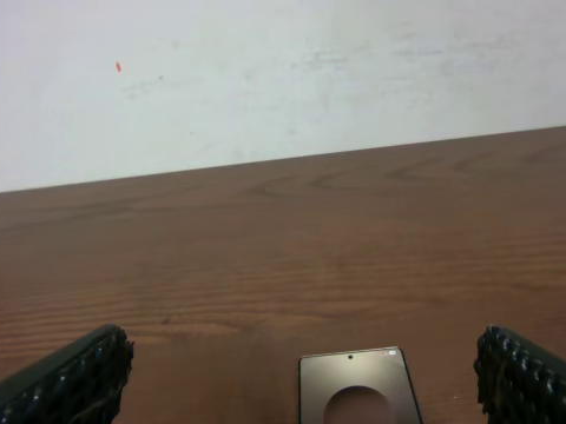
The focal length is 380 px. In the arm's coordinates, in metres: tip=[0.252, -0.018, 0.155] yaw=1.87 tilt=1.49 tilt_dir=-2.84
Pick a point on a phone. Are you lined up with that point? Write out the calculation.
Phone: at (354, 383)
Spot straight below the gripper: below the image
Error right in the image ≈ 0.020 m
Error up in the image ≈ 0.098 m
Image right, in the arm's axes = (cos(yaw), sin(yaw)) = (cos(1.87), sin(1.87)) = (-0.295, 0.956)
Image up, in the arm's axes = (-sin(yaw), cos(yaw)) = (-0.956, -0.295)
Move = error right * image right + error up * image up = 0.020 * (-0.295, 0.956) + 0.098 * (-0.956, -0.295) = (-0.100, -0.010) m
Goal = tip + move = (0.252, -0.018) + (-0.100, -0.010) = (0.152, -0.028) m
Length of the move = sqrt((-0.100)^2 + (-0.010)^2) = 0.100 m
Lined up (within 0.02 m)? 0.100 >= 0.02, so no
